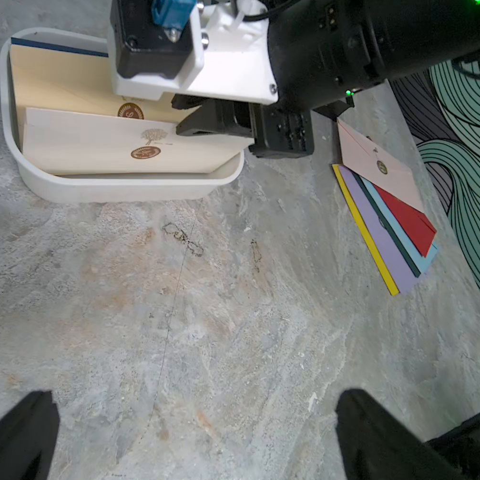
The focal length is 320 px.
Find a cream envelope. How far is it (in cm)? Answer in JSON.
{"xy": [70, 142], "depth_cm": 26.1}
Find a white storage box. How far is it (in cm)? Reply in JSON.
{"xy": [48, 186], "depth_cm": 28.0}
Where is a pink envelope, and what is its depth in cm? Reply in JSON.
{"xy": [366, 158], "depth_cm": 60.0}
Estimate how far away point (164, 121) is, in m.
0.265
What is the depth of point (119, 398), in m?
0.287
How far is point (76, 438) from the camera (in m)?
0.263
